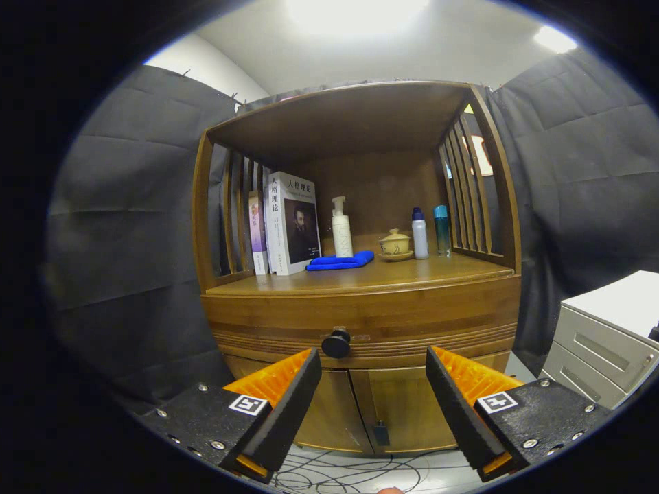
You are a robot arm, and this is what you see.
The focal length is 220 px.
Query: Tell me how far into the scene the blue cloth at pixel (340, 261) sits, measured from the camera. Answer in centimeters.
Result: Looks like 50.8 centimeters.
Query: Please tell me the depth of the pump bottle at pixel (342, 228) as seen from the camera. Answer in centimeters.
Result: That's 56.6 centimeters.
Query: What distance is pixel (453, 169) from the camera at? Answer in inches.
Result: Roughly 18.9 inches.
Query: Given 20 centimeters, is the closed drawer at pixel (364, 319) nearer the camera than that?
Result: no
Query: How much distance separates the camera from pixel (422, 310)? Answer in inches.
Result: Around 10.5 inches.
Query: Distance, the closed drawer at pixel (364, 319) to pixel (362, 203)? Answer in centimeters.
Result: Close to 45.2 centimeters.
